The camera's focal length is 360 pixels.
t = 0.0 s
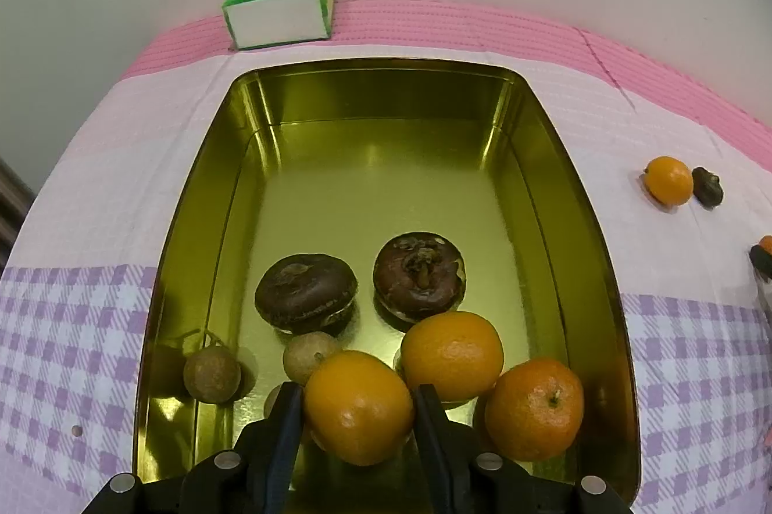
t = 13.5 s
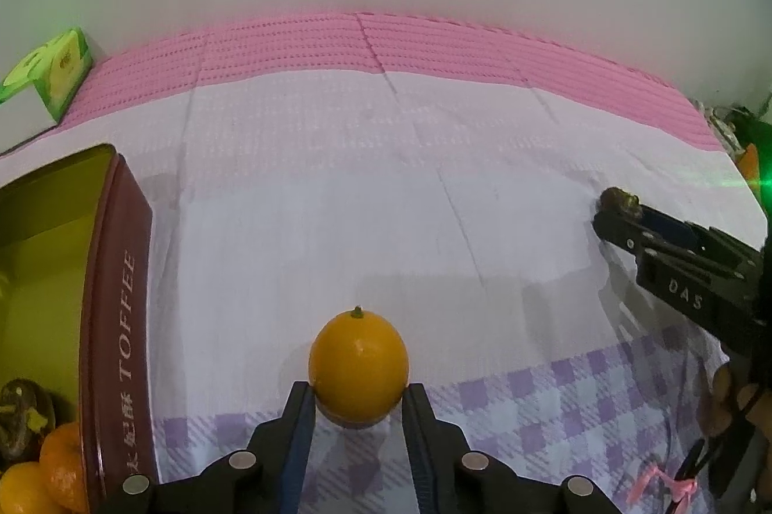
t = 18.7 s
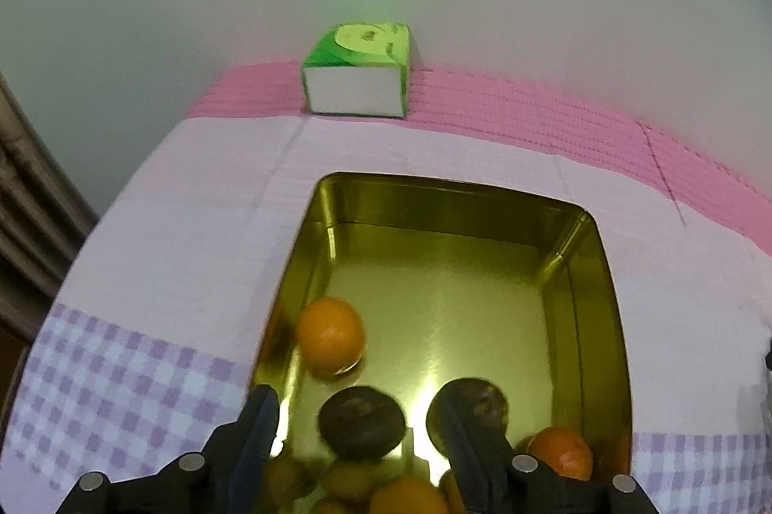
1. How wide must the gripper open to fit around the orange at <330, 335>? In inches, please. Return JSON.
{"answer_in": 1.4}
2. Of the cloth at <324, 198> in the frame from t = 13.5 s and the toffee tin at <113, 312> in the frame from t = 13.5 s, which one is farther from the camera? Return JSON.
{"answer": "cloth"}
